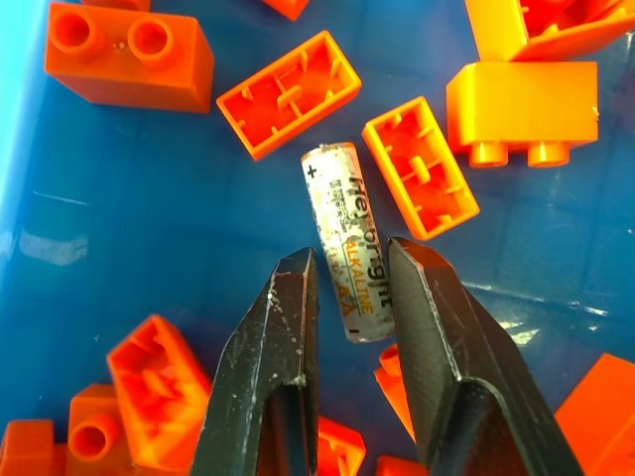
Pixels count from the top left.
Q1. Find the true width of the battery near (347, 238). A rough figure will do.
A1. Just about 14 mm.

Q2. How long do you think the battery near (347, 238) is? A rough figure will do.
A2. Approximately 50 mm.

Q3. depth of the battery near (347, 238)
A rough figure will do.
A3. Approximately 98 mm.

